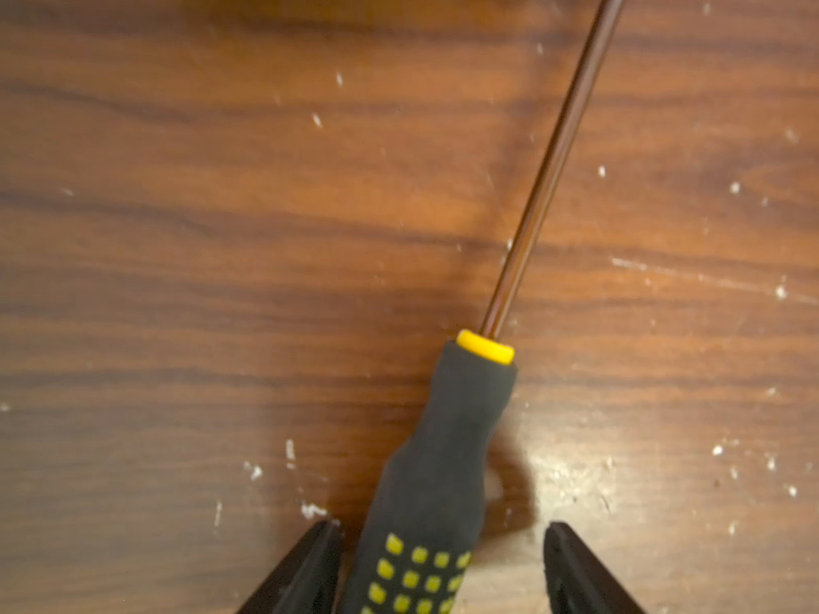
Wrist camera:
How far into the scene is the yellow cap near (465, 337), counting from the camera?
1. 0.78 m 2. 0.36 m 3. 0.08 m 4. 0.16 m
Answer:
3
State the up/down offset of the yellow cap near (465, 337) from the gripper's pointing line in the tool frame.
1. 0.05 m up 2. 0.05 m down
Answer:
1
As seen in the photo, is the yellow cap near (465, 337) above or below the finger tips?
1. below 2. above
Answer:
2
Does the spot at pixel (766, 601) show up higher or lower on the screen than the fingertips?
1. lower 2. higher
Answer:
1
